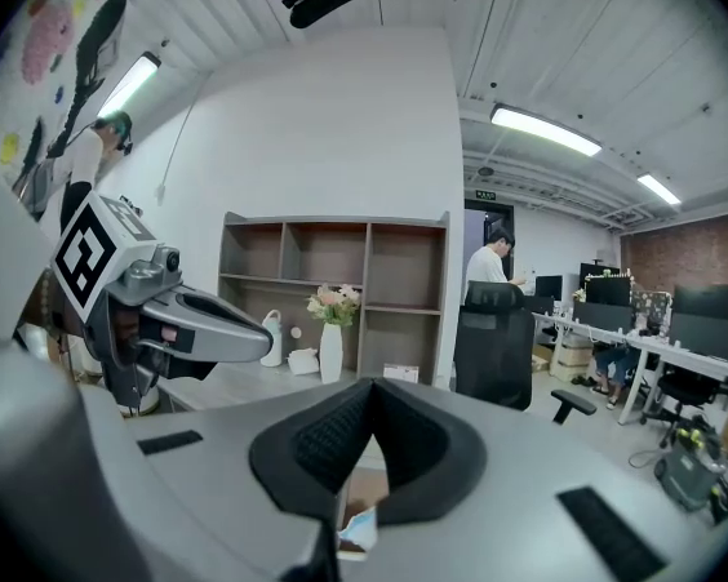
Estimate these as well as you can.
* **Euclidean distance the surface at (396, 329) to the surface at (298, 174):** 0.79 metres
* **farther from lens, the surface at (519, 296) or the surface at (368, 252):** the surface at (519, 296)
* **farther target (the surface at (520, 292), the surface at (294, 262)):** the surface at (520, 292)
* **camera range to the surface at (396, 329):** 0.74 metres
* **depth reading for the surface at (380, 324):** 0.75 metres
